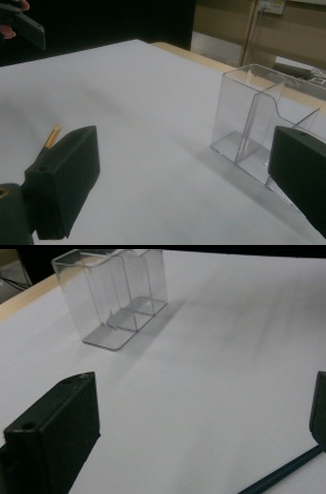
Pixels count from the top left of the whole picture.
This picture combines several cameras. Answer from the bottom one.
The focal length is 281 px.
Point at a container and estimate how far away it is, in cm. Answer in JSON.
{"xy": [111, 290], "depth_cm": 29.0}
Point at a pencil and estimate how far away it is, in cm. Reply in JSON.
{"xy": [261, 486], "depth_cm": 19.2}
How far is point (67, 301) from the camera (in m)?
0.308
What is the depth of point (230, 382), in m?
0.277
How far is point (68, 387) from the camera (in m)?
0.082
